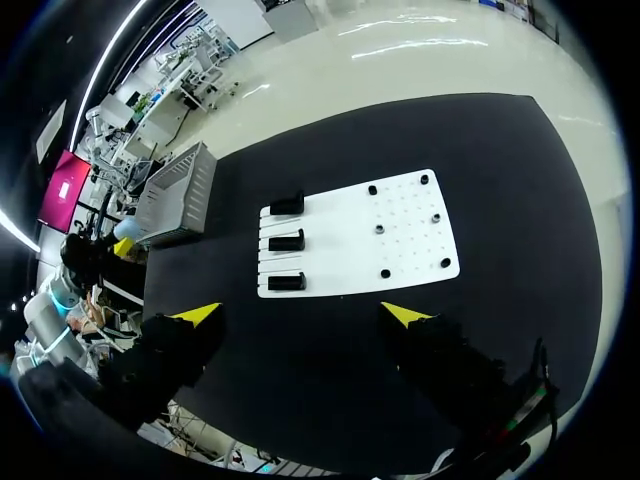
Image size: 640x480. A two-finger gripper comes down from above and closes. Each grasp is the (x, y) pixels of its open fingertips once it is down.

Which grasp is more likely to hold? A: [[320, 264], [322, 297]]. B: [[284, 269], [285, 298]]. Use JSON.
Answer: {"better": "B", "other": "misses"}

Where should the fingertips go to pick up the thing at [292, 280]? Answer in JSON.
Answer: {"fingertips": [[291, 270], [291, 297]]}

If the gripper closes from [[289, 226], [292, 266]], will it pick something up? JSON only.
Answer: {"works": true}

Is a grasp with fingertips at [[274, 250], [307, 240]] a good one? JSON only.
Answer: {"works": false, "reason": "finger_hits_object"}

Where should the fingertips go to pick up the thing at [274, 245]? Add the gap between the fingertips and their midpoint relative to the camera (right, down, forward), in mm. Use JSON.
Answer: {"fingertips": [[292, 232], [292, 258]], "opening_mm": 40, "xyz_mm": [-24, 18, 318]}

